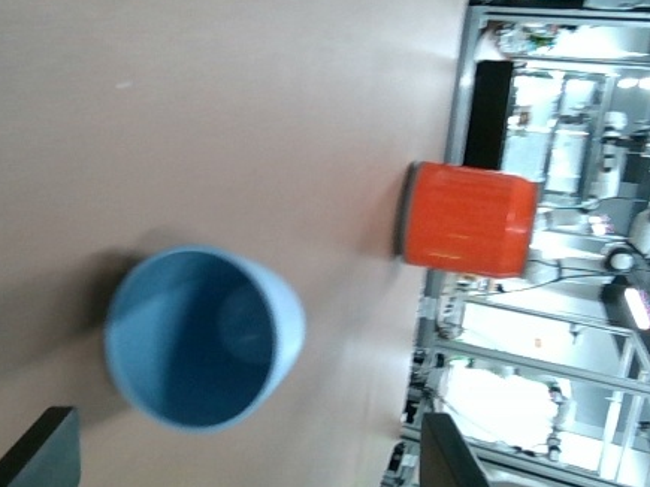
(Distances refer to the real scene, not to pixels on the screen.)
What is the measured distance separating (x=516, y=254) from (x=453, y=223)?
102 millimetres

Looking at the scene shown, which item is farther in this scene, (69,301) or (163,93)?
(163,93)

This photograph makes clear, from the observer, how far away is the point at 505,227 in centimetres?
88.0

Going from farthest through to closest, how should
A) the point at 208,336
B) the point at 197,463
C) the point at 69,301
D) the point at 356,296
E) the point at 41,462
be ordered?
the point at 356,296 > the point at 197,463 > the point at 208,336 > the point at 69,301 > the point at 41,462

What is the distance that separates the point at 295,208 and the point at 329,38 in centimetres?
14.4

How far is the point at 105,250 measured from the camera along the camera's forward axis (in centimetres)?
24.3

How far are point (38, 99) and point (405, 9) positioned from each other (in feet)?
2.078

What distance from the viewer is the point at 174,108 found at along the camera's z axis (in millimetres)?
272

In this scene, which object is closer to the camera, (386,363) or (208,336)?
(208,336)

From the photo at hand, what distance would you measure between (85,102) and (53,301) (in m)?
0.078

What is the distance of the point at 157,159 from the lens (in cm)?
26.8

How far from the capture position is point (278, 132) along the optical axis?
40.5 cm

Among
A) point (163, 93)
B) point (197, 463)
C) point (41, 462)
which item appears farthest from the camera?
point (197, 463)

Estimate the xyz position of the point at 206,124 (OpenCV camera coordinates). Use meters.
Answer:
(-0.063, -0.064, 0.305)

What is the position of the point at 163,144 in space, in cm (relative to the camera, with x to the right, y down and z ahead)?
(-7.7, -4.7, 26.9)

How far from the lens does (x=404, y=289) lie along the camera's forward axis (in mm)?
1178

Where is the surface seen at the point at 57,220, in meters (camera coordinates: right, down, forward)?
(-0.101, -0.009, 0.212)

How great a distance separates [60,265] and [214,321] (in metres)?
0.114

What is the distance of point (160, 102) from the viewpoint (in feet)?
0.859

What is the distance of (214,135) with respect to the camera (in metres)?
0.316

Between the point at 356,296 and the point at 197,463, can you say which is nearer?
the point at 197,463

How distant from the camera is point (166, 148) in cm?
27.3

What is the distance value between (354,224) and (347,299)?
0.310 feet
